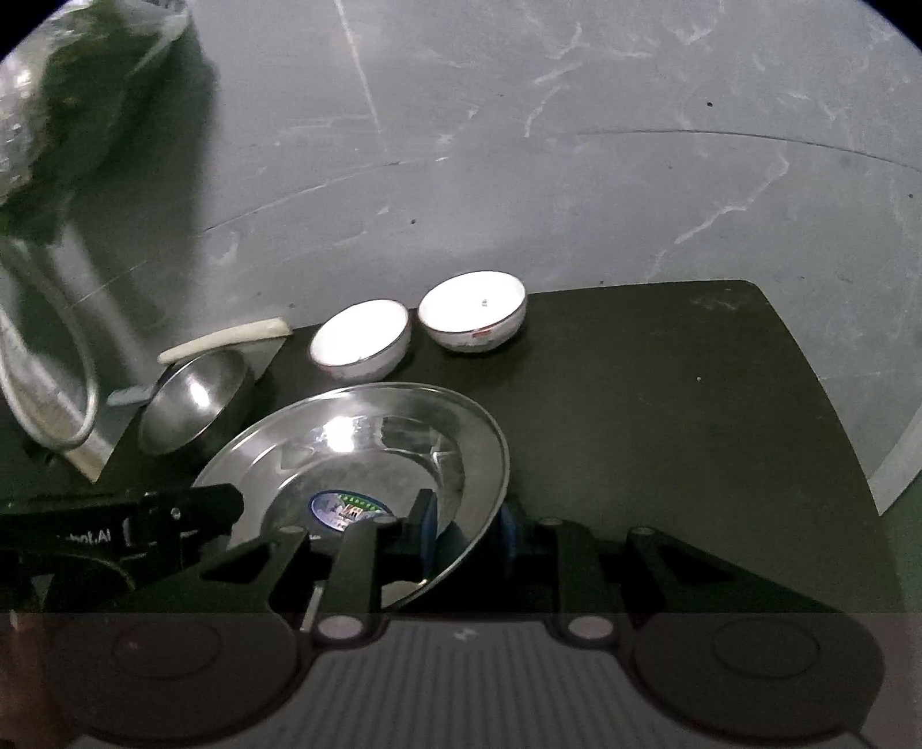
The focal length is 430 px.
**Does the white bowl near [472, 313] measure more than 50 mm in width? Return JSON.**
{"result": true}

**For the small steel bowl near [200, 407] to end up at the white bowl near [472, 313], does it shift right or left? Return JSON.**
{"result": "right"}

